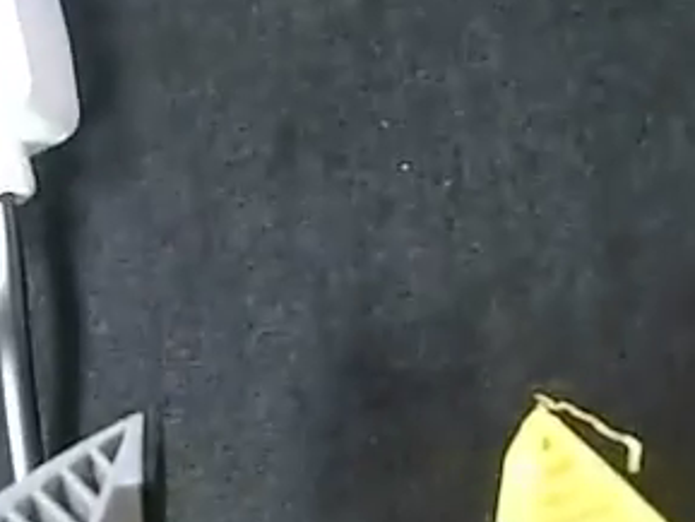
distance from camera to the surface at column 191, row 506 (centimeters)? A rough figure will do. 15
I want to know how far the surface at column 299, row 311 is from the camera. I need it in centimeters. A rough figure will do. 15
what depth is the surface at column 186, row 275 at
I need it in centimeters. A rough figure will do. 15
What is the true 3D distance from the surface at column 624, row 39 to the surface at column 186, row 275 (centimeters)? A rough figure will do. 6
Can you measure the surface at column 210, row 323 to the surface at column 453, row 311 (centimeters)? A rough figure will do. 3
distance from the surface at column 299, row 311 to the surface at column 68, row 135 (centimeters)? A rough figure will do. 4
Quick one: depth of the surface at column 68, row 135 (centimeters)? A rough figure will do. 16
